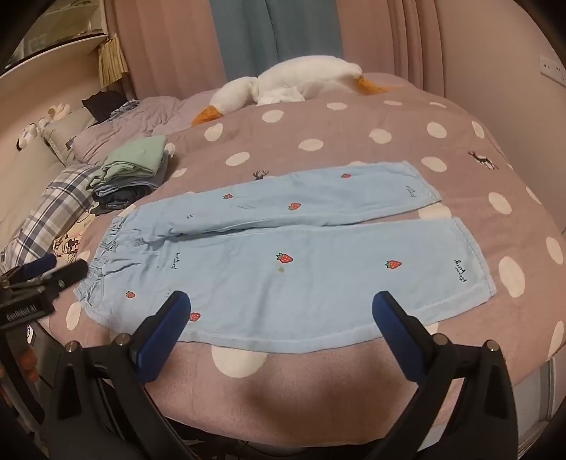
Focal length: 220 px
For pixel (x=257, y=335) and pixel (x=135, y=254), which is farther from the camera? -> pixel (x=135, y=254)
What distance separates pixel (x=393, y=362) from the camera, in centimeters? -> approx. 16.9 cm
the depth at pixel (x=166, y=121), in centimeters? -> approx. 92.9 cm
